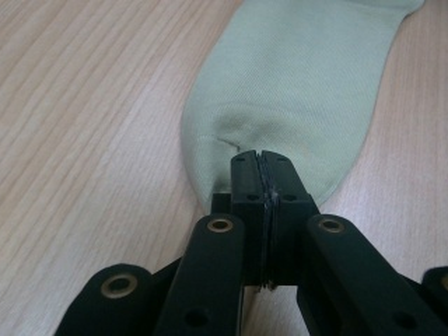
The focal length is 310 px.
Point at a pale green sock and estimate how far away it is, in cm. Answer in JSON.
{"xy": [282, 100], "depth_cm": 12.6}
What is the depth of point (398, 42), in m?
0.156
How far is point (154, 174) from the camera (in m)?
0.117
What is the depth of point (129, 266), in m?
0.061
